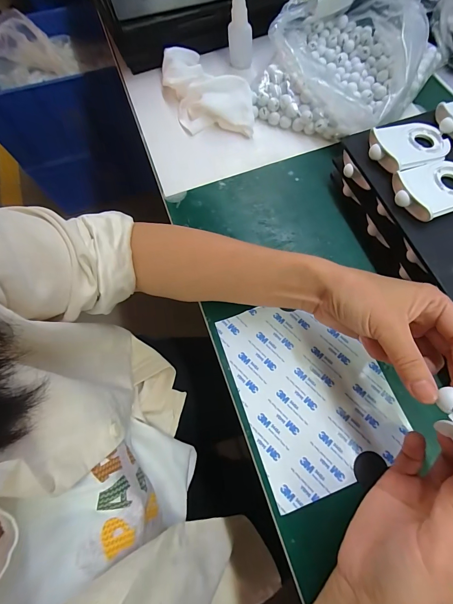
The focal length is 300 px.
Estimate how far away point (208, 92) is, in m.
0.397
